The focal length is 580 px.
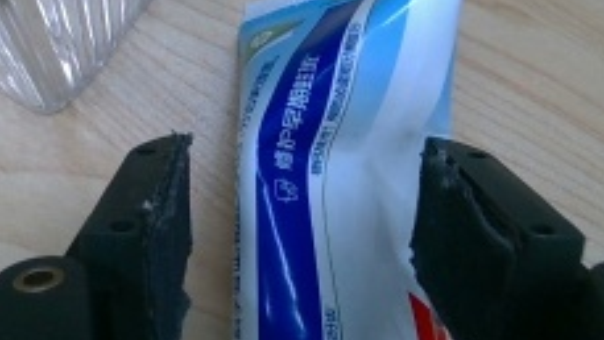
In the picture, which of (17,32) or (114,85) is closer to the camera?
(17,32)

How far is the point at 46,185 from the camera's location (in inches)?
4.81

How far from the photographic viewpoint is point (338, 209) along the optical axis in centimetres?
10.3

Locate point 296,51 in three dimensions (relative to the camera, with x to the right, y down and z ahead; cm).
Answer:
(-0.1, -2.4, 11.4)

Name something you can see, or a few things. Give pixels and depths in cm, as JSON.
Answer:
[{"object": "tube", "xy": [346, 193], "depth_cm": 10.5}]

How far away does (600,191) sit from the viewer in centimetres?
15.7

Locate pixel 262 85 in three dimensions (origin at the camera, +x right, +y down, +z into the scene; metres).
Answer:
(-0.008, -0.017, 0.113)

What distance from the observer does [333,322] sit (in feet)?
0.32

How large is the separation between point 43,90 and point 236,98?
0.146ft

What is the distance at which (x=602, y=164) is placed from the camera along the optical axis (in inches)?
6.26

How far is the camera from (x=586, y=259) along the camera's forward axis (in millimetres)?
150

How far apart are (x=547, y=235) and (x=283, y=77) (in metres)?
0.06

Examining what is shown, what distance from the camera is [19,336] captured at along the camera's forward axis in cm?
5.8

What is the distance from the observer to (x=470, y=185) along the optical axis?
86 mm

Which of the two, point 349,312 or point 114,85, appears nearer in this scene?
point 349,312

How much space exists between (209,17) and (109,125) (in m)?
0.04

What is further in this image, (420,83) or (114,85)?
(114,85)

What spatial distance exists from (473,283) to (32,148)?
9.6 centimetres
